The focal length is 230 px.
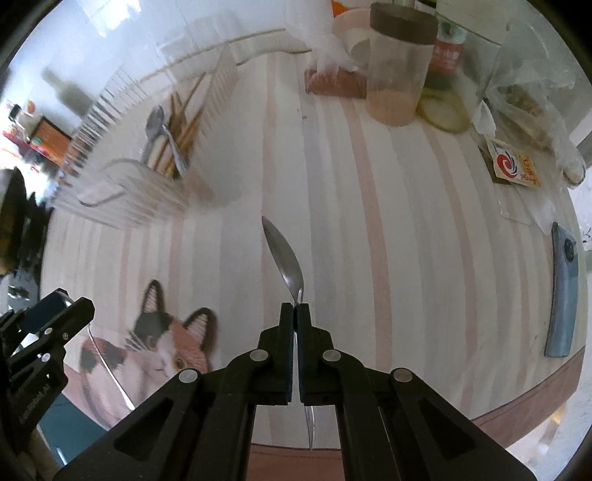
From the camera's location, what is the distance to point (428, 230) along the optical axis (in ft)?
0.537

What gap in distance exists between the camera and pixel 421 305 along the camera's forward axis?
151 mm

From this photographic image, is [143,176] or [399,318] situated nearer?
[143,176]

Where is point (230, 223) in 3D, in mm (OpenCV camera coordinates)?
(-56, -24, 192)

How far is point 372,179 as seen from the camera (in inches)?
7.15

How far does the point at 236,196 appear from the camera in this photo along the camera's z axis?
19.7cm

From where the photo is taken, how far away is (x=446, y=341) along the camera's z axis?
14.1cm

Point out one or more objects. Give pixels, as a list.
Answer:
- phone (562, 292)
- red-printed packet (513, 167)

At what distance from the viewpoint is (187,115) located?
243mm

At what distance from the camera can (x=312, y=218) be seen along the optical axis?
0.594 ft

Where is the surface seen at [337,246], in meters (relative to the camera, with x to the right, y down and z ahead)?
(0.032, -0.004, 0.173)

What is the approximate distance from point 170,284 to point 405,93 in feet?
0.918

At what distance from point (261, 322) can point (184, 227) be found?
0.116m

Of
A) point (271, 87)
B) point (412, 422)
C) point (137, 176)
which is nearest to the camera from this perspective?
point (412, 422)

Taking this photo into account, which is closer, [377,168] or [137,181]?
[137,181]

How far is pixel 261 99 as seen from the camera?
0.226 meters

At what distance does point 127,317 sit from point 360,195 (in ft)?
0.855

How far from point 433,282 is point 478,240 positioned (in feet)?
0.212
